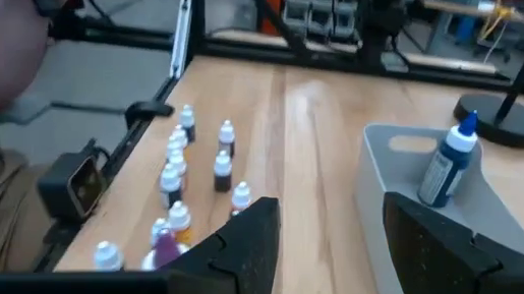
> Find the left/right offset of the blue-capped food-colouring bottle relative to the tips of the gripper.
A: left: 15 centimeters B: right: 15 centimeters
B
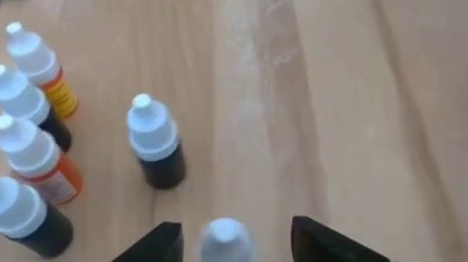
> Find the left/right offset of the white-capped dropper bottle located at (17, 95) relative to the tips of the gripper.
A: right: 8 centimeters B: left: 8 centimeters
B
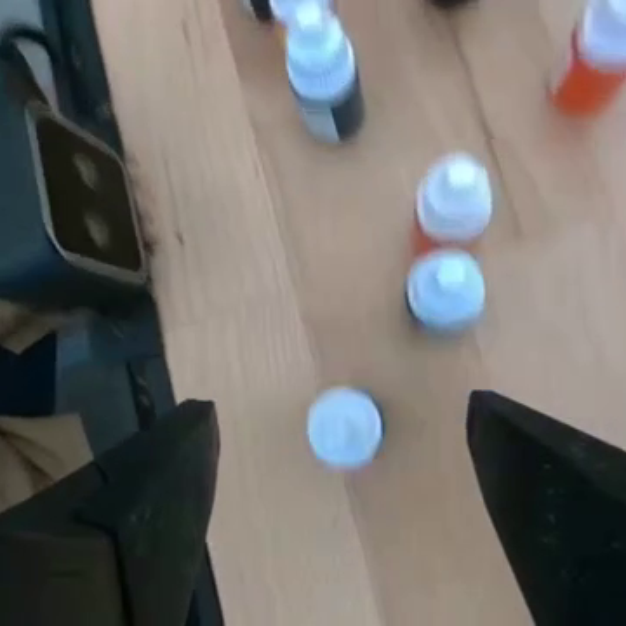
> Find the left/right offset of the bottle located at (619, 32) relative to the tips of the gripper.
A: right: 7 centimeters B: left: 7 centimeters
A
